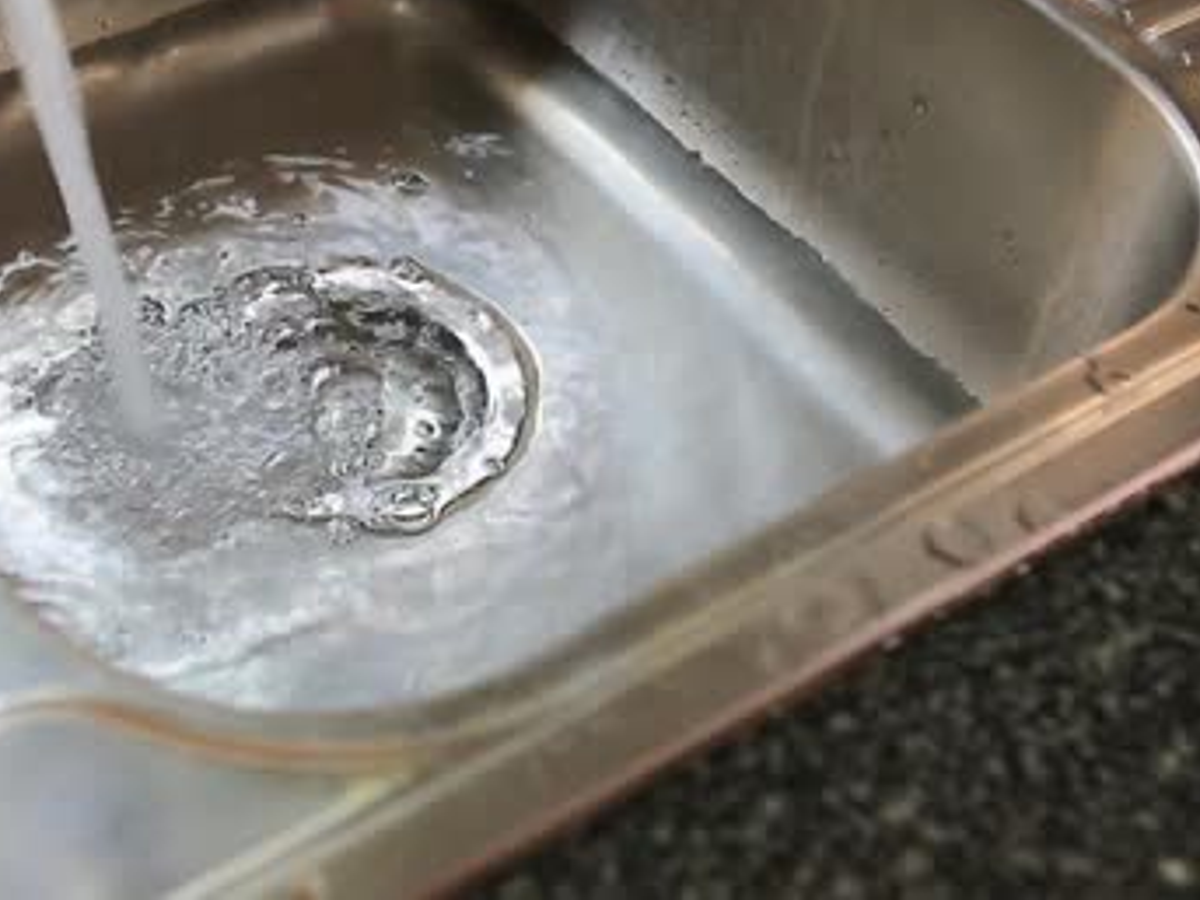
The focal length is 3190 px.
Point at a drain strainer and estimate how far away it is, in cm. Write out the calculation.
Position in the image: (397, 386)
Edge pixels: (316, 271), (470, 495)
Apparent size = √((470 - 316)² + (495 - 271)²) = 272 px
Physical size ≈ 8.0 cm
Distance from the camera = focal length × physical size / apparent size = 3190 × 8.0 / 272 = 93.8 cm
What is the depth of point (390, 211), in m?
0.995
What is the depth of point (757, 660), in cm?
68.9
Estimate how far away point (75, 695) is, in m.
0.687
